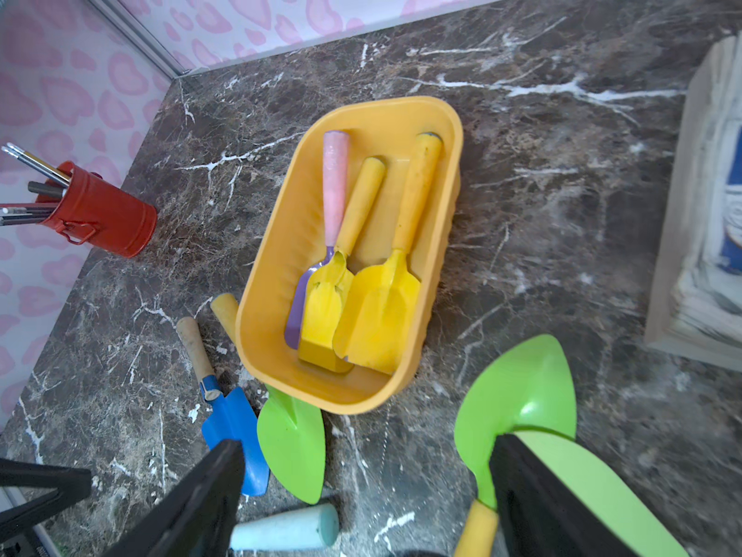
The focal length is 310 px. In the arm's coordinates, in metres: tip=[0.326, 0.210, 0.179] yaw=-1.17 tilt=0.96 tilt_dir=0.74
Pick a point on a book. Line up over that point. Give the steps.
Book: pixel (728, 316)
Where the gripper would land: (452, 441)
Error right in the image ≈ 0.153 m
Error up in the image ≈ 0.059 m
Image right, in the arm's axes = (cos(yaw), sin(yaw)) = (cos(-1.17), sin(-1.17)) = (0.390, -0.921)
Image up, in the arm's axes = (-sin(yaw), cos(yaw)) = (0.921, 0.390)
Move = error right * image right + error up * image up = 0.153 * (0.390, -0.921) + 0.059 * (0.921, 0.390) = (0.114, -0.118) m
New position = tip + move = (0.326, 0.210) + (0.114, -0.118) = (0.440, 0.092) m
Distance to move = sqrt(0.114^2 + (-0.118)^2) = 0.164 m
Lined up before moving (within 0.02 m)? 0.164 >= 0.02, so no
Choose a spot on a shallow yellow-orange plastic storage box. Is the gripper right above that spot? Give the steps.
Shallow yellow-orange plastic storage box: pixel (381, 124)
Where the gripper would land: (452, 441)
Error right in the image ≈ -0.031 m
Error up in the image ≈ 0.253 m
Image right, in the arm's axes = (cos(yaw), sin(yaw)) = (cos(-1.17), sin(-1.17)) = (0.390, -0.921)
Image up, in the arm's axes = (-sin(yaw), cos(yaw)) = (0.921, 0.390)
Move = error right * image right + error up * image up = -0.031 * (0.390, -0.921) + 0.253 * (0.921, 0.390) = (0.221, 0.127) m
New position = tip + move = (0.326, 0.210) + (0.221, 0.127) = (0.547, 0.337) m
Distance to move = sqrt(0.221^2 + 0.127^2) = 0.255 m
Lined up (within 0.02 m)? 0.255 >= 0.02, so no
